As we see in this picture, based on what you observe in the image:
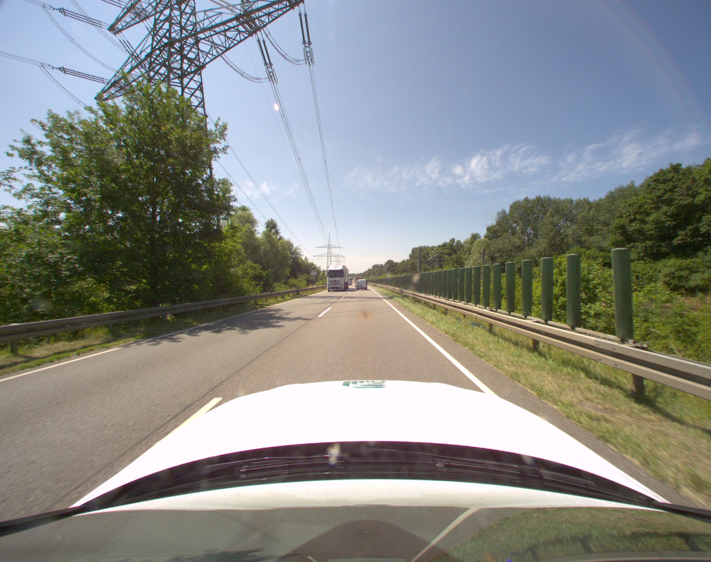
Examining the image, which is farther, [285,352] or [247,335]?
[247,335]

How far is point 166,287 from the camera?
12047 mm

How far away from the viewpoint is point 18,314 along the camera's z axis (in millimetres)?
8180

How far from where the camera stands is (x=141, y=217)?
33.1 ft

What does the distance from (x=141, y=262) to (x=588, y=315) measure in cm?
1723

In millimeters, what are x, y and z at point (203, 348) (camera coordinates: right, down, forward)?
(-3707, 1592, 6261)

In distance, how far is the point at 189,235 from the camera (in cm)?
1321

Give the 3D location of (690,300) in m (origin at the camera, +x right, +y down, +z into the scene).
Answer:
(8.94, 0.57, 7.22)

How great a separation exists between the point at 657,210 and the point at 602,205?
61.7ft

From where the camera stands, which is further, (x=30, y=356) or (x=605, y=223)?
(x=605, y=223)

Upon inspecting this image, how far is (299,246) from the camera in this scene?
75.6m

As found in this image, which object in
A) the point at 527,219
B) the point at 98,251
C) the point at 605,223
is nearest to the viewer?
the point at 98,251

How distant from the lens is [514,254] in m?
63.2

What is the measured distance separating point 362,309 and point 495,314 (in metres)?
8.59

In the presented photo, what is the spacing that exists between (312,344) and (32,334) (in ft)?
18.5

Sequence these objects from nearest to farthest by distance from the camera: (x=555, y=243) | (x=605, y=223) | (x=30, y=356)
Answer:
(x=30, y=356) < (x=605, y=223) < (x=555, y=243)

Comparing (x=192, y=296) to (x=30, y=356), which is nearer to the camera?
(x=30, y=356)

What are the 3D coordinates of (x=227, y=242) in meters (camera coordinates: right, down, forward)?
(-9.11, -2.46, 18.18)

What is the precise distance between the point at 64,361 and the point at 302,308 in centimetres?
1044

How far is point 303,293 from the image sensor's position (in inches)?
1235

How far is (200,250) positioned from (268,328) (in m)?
8.06

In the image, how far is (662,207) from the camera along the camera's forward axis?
30225 mm

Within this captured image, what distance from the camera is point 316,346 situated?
20.3 feet
